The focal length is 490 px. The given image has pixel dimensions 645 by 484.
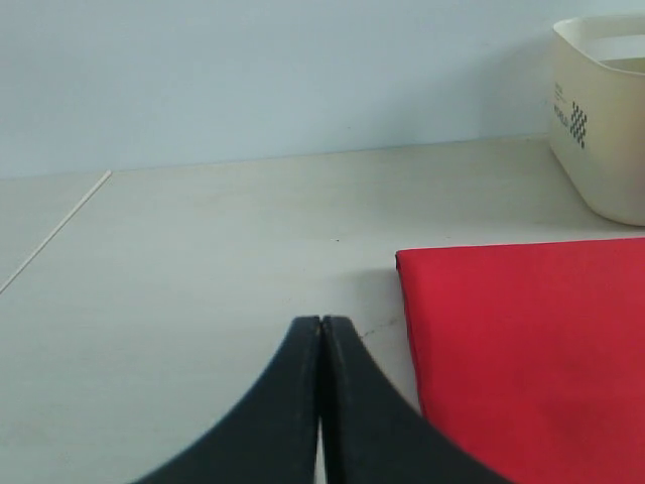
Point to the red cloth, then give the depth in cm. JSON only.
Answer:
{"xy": [524, 342], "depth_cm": 33.6}

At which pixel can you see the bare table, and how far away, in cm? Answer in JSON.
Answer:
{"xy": [202, 253], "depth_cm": 51.2}

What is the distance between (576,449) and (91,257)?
47.1 centimetres

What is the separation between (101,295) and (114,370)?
10.6 centimetres

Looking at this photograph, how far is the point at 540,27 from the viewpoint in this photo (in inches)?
22.97

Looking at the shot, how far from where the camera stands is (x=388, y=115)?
653 mm

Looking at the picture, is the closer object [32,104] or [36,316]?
[36,316]

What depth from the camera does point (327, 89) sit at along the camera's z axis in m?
0.639

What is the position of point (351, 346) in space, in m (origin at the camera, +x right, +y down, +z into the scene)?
(0.006, 0.025, 0.099)

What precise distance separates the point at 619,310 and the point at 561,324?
0.044 meters

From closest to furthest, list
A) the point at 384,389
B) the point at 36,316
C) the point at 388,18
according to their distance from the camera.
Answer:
the point at 384,389, the point at 36,316, the point at 388,18

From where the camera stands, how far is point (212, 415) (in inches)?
13.29

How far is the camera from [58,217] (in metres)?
0.622

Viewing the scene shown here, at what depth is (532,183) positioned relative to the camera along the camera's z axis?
0.551 meters

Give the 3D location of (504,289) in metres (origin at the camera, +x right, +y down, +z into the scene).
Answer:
(0.140, 0.054, 0.381)

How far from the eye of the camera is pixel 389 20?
23.17 inches

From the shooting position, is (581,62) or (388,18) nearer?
(581,62)

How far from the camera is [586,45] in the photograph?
58.1cm

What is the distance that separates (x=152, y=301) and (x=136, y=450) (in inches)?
6.06
